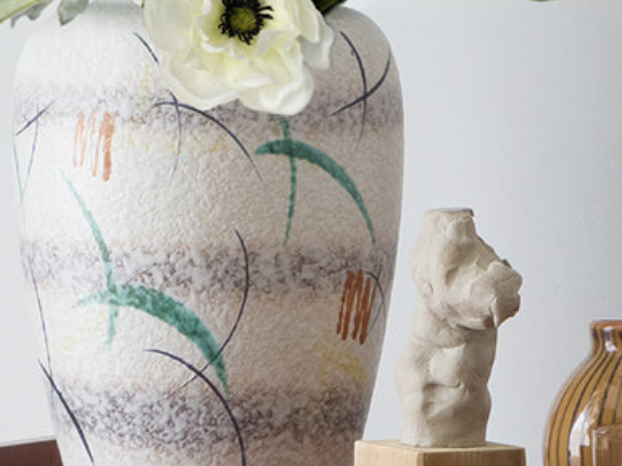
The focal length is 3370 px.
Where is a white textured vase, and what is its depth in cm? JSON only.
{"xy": [205, 284], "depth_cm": 158.5}
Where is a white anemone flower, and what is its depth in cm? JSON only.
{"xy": [237, 33], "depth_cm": 156.0}
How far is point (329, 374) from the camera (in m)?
1.609
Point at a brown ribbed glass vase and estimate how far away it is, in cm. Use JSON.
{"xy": [621, 400], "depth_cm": 154.2}
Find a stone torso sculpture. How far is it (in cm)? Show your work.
Pixel: (451, 331)
Endpoints: (440, 445), (464, 212)
Size in pixels = √((464 − 440)² + (445 − 212)²) = 234 px
True size ≈ 10.8 cm
Distance from the camera = focal length × true size ÷ size in pixels = 3370 × 10.8 ÷ 234 = 155.5 cm
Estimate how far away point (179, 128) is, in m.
1.592
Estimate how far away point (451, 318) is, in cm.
154.9
